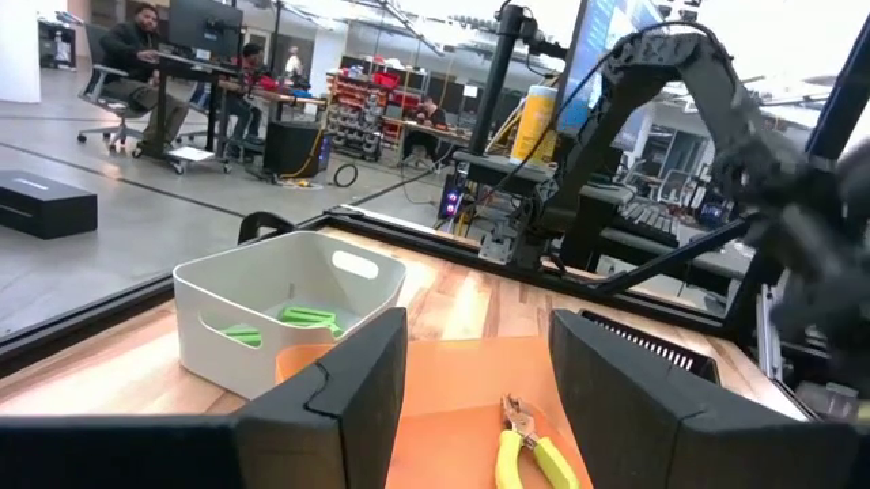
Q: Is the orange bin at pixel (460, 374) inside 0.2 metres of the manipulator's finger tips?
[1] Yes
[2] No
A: 2
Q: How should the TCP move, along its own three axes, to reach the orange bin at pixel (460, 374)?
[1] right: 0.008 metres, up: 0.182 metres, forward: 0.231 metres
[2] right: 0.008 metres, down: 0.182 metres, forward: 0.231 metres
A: 2
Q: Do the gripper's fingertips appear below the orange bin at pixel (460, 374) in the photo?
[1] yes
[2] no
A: 2
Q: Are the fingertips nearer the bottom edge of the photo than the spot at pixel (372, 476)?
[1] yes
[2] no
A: 2
